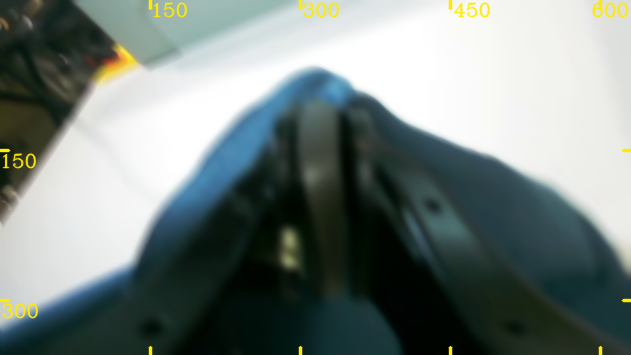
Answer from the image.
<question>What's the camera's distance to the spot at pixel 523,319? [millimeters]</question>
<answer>59</answer>
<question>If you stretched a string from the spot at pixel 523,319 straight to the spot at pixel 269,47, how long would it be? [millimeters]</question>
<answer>667</answer>
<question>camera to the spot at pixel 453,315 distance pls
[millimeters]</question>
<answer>63</answer>
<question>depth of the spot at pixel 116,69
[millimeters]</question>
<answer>957</answer>
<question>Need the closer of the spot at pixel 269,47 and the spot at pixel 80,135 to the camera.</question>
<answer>spot at pixel 269,47</answer>
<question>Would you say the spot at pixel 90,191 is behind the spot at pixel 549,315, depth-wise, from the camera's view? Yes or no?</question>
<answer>yes</answer>
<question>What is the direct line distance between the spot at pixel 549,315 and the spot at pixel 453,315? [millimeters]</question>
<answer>12</answer>
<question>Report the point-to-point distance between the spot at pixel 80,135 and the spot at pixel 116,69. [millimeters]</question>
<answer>177</answer>
